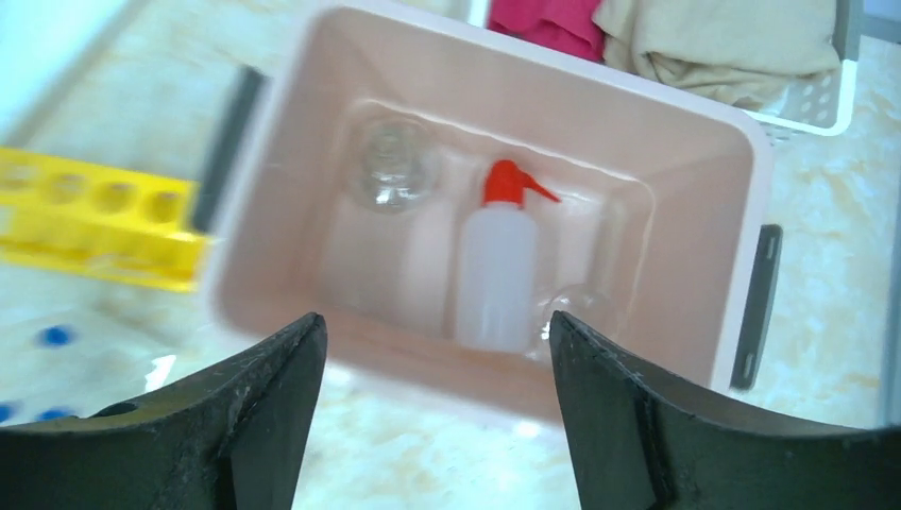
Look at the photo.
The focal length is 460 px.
**Question:** In a straight line, how far is the red nozzle at (x=508, y=181) from the fingertips?
**Answer:** 23.5 cm

**Question:** What's the left-right separation from the fingertips to the yellow rack at (x=91, y=217)?
**Answer:** left 22.7 cm

**Question:** How much further along its pointing direction must the tool tip go to reach the level of the yellow rack at (x=91, y=217)?
**Answer:** 12.9 cm

